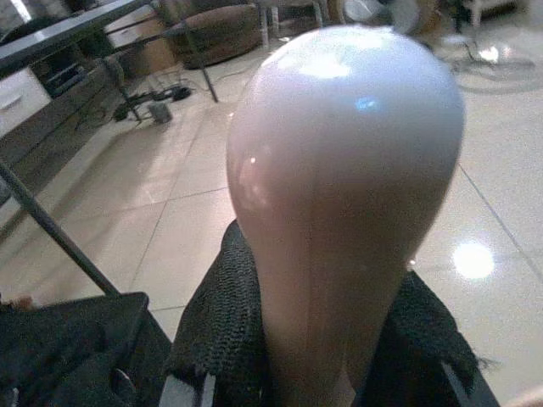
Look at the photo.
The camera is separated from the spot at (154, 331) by 68.5 cm.
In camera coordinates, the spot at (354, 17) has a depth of 158.5 cm.
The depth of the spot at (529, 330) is 64.3 cm.
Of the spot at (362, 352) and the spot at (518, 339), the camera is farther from the spot at (518, 339).
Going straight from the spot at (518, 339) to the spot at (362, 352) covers 75.7 cm.
